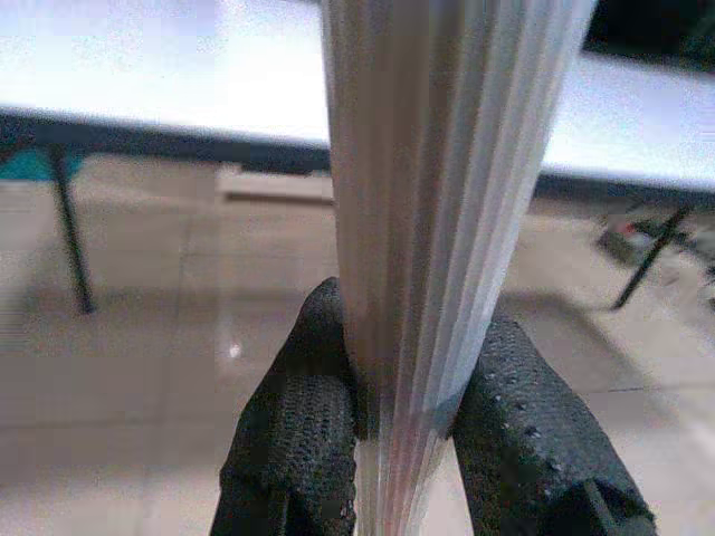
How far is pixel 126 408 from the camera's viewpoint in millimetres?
873

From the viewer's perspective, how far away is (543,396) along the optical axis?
0.199ft

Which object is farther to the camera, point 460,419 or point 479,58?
point 460,419

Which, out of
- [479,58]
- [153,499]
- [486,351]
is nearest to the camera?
[479,58]

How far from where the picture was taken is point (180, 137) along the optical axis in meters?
0.31

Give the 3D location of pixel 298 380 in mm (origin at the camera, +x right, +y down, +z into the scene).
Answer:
(-9, 16, 65)

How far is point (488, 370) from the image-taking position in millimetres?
67

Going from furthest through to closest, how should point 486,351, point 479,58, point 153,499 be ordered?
1. point 153,499
2. point 486,351
3. point 479,58

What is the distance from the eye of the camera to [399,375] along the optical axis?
0.06 meters

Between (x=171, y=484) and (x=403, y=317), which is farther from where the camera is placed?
(x=171, y=484)

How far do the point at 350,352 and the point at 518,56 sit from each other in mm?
45

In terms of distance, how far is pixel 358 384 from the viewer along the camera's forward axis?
0.07m

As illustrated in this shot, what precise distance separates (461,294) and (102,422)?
97.7 centimetres

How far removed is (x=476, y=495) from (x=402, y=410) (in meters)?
0.02

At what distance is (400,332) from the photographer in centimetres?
5.8

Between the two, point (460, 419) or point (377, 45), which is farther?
point (460, 419)

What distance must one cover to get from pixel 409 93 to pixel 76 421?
100.1cm

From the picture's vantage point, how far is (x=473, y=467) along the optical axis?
0.07m

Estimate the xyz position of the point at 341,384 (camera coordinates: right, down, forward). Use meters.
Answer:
(-0.003, 0.017, 0.067)

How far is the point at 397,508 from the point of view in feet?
0.33

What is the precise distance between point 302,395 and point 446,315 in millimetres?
23

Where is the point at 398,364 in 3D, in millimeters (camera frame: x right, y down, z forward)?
(5, 13, 62)
